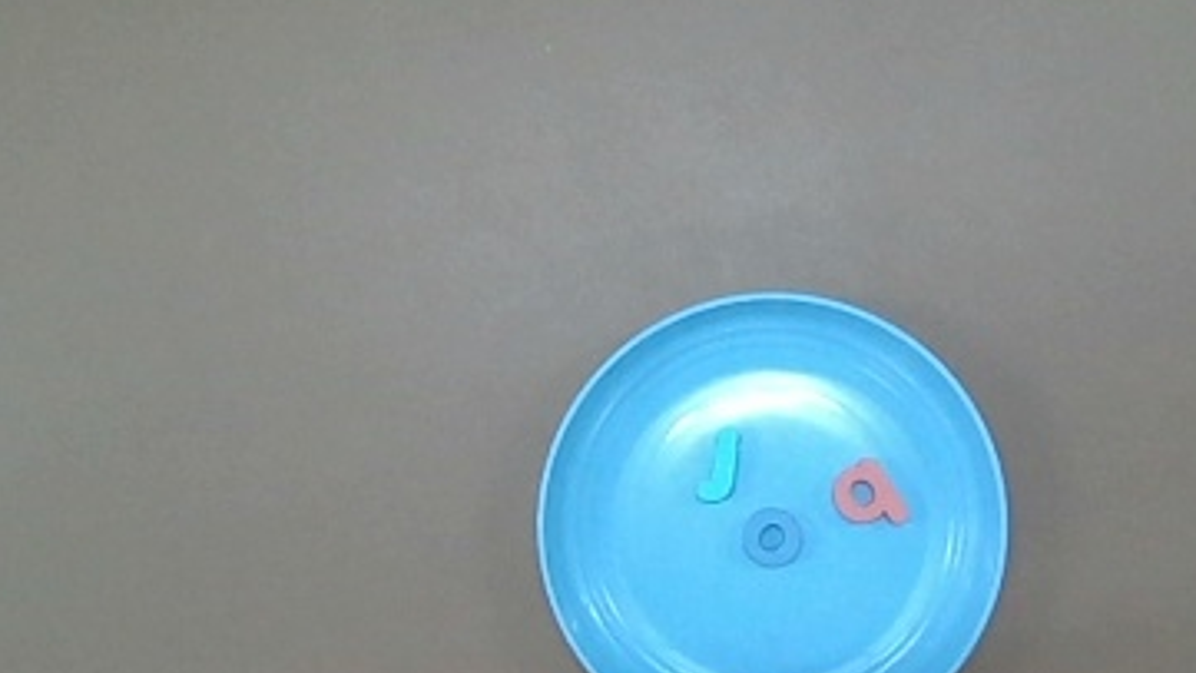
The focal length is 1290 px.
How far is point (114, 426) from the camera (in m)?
0.56
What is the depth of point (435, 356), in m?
0.56
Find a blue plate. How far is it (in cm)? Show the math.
Pixel: (773, 485)
Edges: (538, 527), (1005, 527)
Size in pixels = 1005 - 538 = 467 px
Physical size: about 19.6 cm
Depth = focal length * physical size / size in pixels = 1290 * 19.6 / 467 = 54.1 cm
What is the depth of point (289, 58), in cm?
55.2
